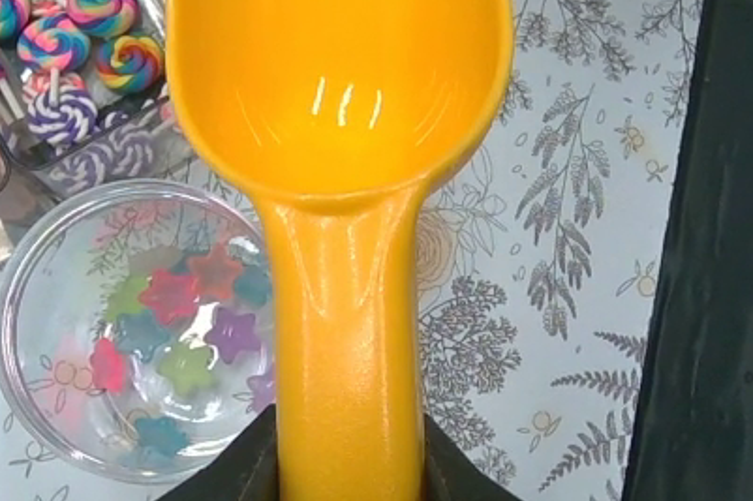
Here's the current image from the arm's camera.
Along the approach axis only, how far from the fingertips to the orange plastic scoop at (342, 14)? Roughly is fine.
Around 6 cm to go.
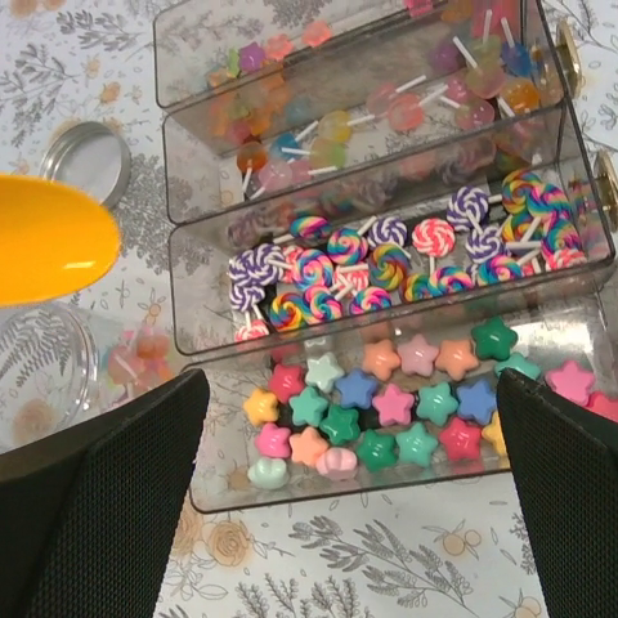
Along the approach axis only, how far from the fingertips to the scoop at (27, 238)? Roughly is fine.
Around 10 cm to go.
